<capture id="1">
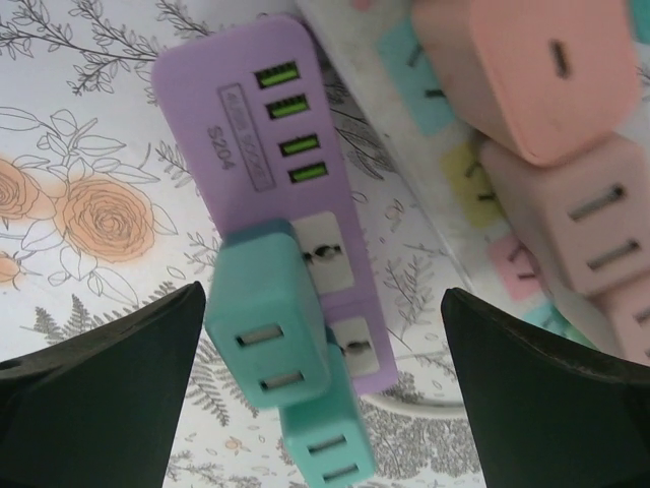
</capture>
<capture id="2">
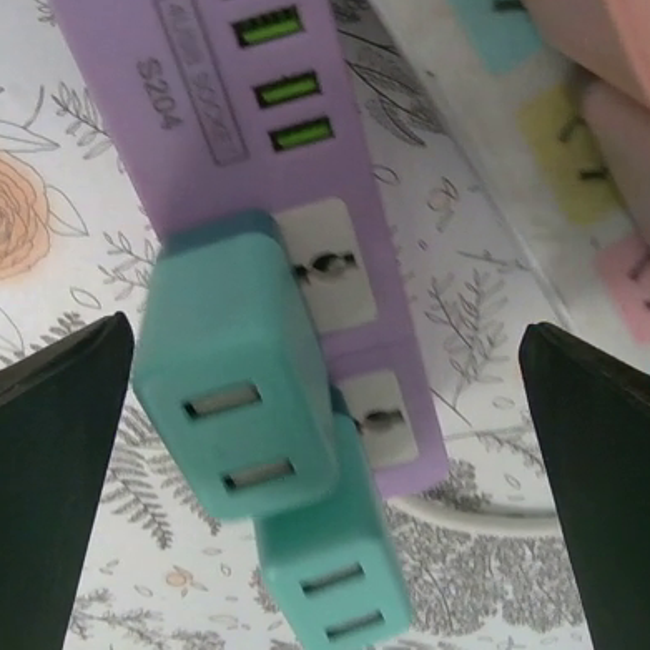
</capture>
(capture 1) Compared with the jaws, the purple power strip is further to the left in the image.
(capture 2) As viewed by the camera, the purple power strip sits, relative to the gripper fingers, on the left.
